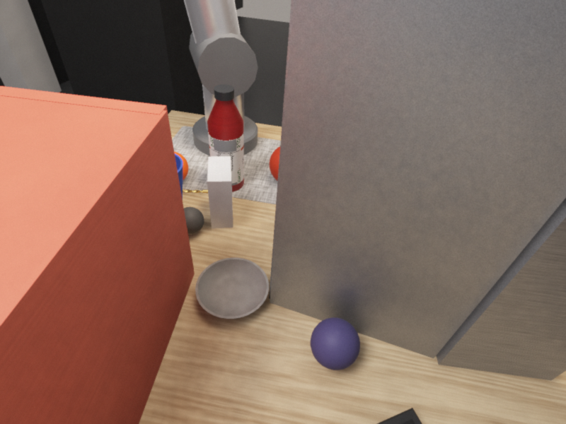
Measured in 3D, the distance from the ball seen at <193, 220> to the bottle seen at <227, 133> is 5.7 inches.
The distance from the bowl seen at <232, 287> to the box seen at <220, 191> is 5.5 inches.
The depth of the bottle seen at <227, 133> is 21.4 inches.
